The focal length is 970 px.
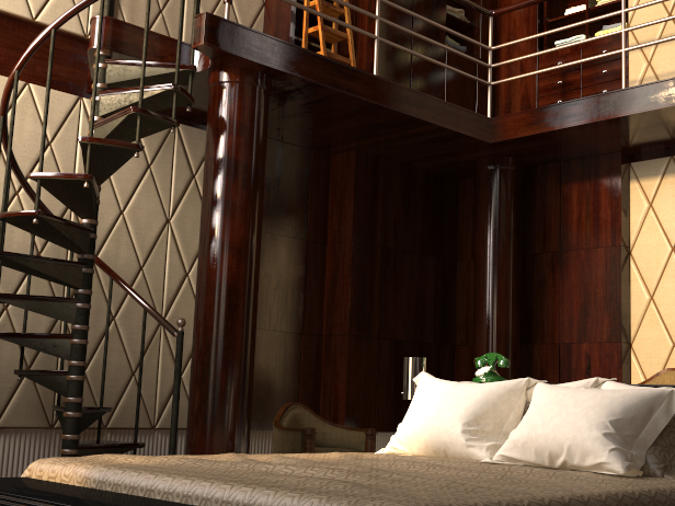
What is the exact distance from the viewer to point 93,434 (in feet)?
17.2

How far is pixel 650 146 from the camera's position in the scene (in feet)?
19.6

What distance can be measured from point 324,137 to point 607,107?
5.75 feet

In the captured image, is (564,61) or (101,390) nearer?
(101,390)

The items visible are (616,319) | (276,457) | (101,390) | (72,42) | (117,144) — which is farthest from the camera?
(616,319)

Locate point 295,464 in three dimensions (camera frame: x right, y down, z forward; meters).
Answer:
(-0.11, 0.54, 2.48)

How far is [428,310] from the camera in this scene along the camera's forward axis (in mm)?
6747

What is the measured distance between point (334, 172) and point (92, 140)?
245 centimetres

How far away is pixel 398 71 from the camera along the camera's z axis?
6453 millimetres

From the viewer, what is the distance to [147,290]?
5.51 meters

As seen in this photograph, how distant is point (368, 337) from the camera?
6328 mm

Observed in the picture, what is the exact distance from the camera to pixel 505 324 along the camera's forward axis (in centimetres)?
623

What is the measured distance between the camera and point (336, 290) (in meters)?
6.34

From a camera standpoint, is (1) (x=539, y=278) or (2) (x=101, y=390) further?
(1) (x=539, y=278)

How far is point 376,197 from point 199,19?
85.4 inches

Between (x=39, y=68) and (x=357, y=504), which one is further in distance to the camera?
(x=39, y=68)

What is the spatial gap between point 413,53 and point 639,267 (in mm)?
1951

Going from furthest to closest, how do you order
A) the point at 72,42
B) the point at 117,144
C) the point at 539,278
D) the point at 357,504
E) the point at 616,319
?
the point at 539,278 > the point at 616,319 > the point at 72,42 > the point at 117,144 > the point at 357,504

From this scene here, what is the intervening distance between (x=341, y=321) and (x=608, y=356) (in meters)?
1.70

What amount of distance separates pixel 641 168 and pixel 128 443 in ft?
11.6

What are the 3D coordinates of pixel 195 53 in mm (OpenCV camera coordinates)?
(-730, -1032, 5047)

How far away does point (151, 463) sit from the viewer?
2.67m

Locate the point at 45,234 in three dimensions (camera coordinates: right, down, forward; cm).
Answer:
(-132, -8, 449)
